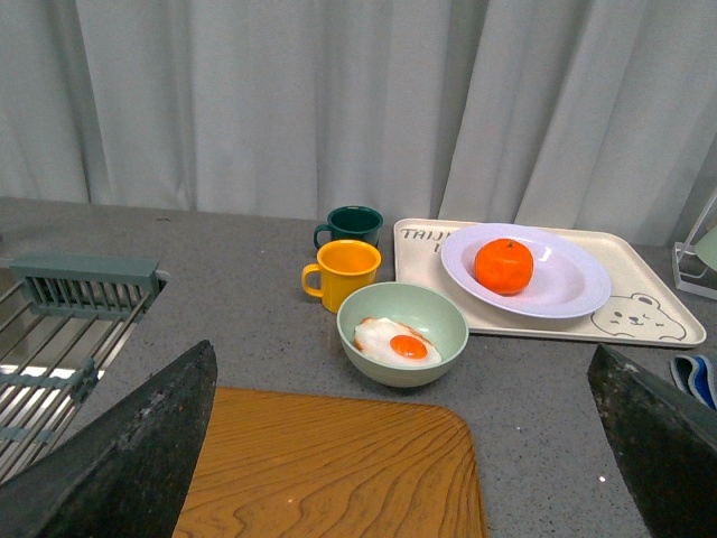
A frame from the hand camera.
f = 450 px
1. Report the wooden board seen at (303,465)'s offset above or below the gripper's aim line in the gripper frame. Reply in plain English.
The up/down move of the end effector in its own frame that lines it up with the wooden board seen at (303,465) is 25 cm down.
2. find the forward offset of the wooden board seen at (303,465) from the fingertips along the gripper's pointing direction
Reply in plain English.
The wooden board seen at (303,465) lies ahead of the gripper tips, along the gripper axis, by 16 cm.
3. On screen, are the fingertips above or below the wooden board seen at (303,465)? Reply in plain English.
In the photo, the fingertips are above the wooden board seen at (303,465).
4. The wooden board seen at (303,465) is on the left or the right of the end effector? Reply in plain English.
With respect to the fingers, the wooden board seen at (303,465) is located on the left.
